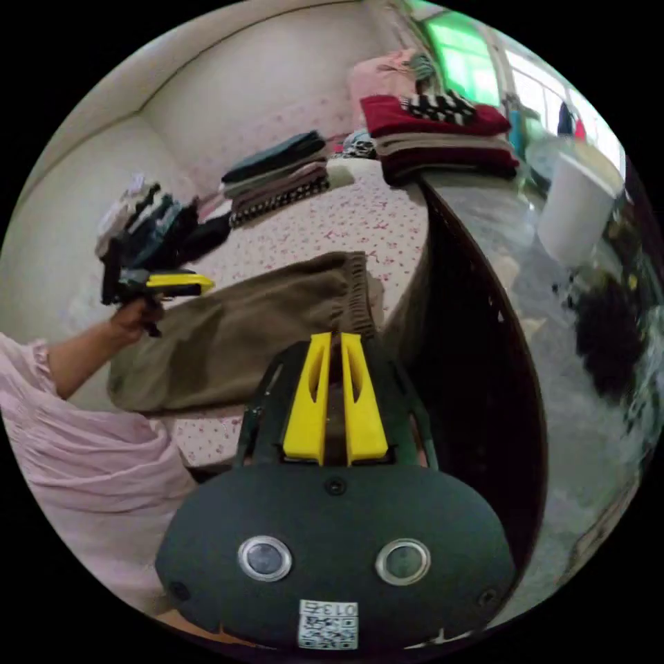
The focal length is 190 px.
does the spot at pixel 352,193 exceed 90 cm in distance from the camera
no

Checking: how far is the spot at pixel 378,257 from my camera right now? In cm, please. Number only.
31.4

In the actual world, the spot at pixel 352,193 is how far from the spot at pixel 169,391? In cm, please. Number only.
68.5

